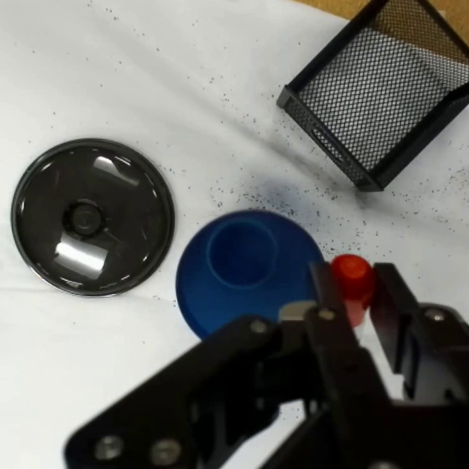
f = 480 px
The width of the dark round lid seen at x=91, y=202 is 11.8 cm.
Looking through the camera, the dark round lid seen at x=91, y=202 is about 36.1 cm away.
